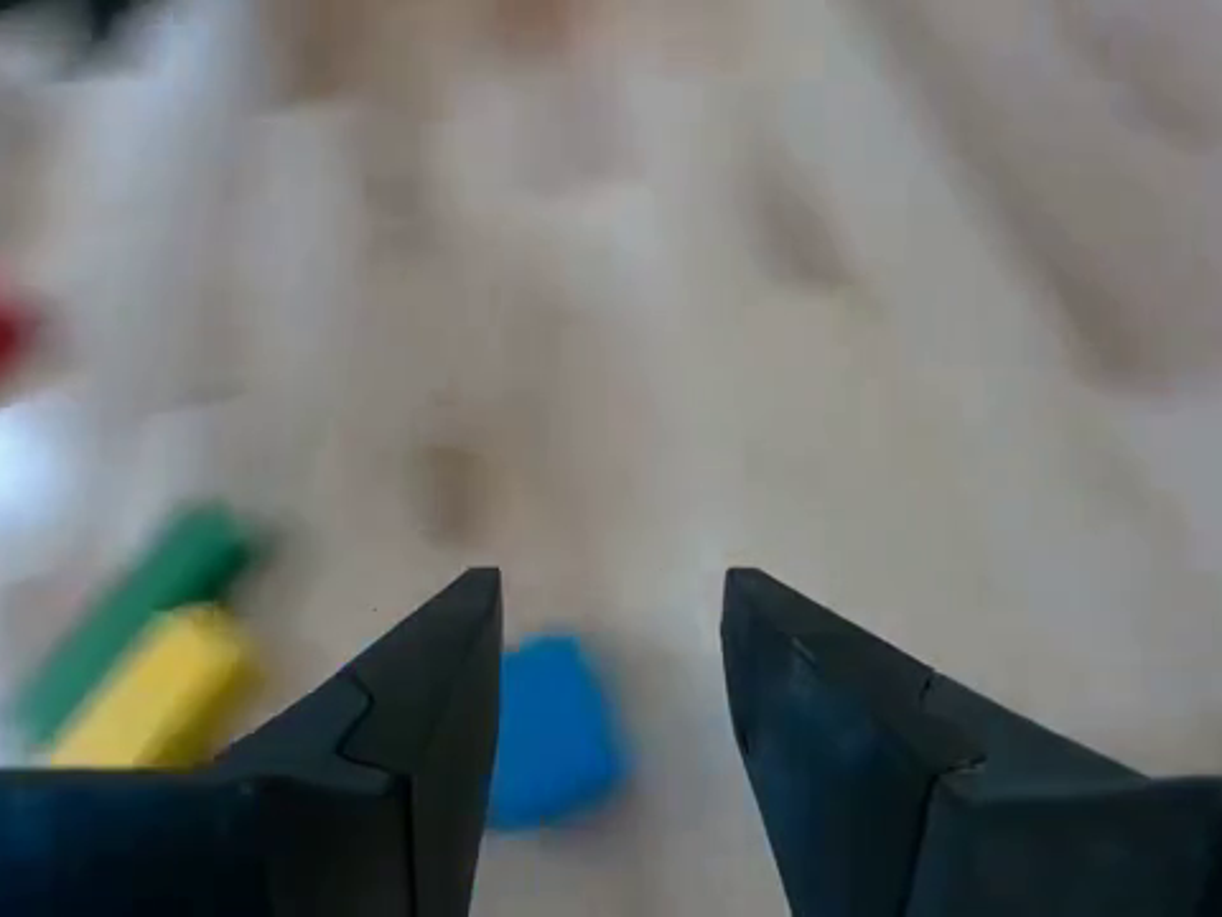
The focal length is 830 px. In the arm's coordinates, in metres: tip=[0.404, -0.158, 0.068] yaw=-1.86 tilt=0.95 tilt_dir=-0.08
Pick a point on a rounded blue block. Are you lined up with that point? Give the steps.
Rounded blue block: pixel (558, 750)
Going straight down, the gripper lands at: (697, 750)
Error right in the image: about -0.024 m
Error up in the image: about -0.004 m
Image right, in the arm's axes = (cos(yaw), sin(yaw)) = (cos(-1.86), sin(-1.86)) = (-0.285, -0.958)
Image up, in the arm's axes = (-sin(yaw), cos(yaw)) = (0.958, -0.285)
Move = error right * image right + error up * image up = -0.024 * (-0.285, -0.958) + (-0.004) * (0.958, -0.285) = (0.003, 0.024) m
Goal = tip + move = (0.404, -0.158) + (0.003, 0.024) = (0.407, -0.134) m
Length of the move = sqrt(0.003^2 + 0.024^2) = 0.024 m
Lined up (within 0.02 m)? 0.024 >= 0.02, so no
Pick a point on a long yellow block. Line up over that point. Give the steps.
Long yellow block: pixel (146, 724)
Going straight down, the gripper lands at: (697, 750)
Error right in the image: about -0.126 m
Error up in the image: about 0.010 m
Image right, in the arm's axes = (cos(yaw), sin(yaw)) = (cos(-1.86), sin(-1.86)) = (-0.285, -0.958)
Image up, in the arm's axes = (-sin(yaw), cos(yaw)) = (0.958, -0.285)
Move = error right * image right + error up * image up = -0.126 * (-0.285, -0.958) + 0.010 * (0.958, -0.285) = (0.045, 0.118) m
Goal = tip + move = (0.404, -0.158) + (0.045, 0.118) = (0.449, -0.040) m
Length of the move = sqrt(0.045^2 + 0.118^2) = 0.126 m
Lined up before moving (within 0.02 m)? 0.126 >= 0.02, so no
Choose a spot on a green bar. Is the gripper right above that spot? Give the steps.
Green bar: pixel (202, 551)
Going straight down, the gripper lands at: (697, 750)
Error right in the image: about -0.123 m
Error up in the image: about 0.055 m
Image right, in the arm's axes = (cos(yaw), sin(yaw)) = (cos(-1.86), sin(-1.86)) = (-0.285, -0.958)
Image up, in the arm's axes = (-sin(yaw), cos(yaw)) = (0.958, -0.285)
Move = error right * image right + error up * image up = -0.123 * (-0.285, -0.958) + 0.055 * (0.958, -0.285) = (0.088, 0.102) m
Goal = tip + move = (0.404, -0.158) + (0.088, 0.102) = (0.492, -0.056) m
Length of the move = sqrt(0.088^2 + 0.102^2) = 0.135 m
Lined up (within 0.02 m)? 0.135 >= 0.02, so no
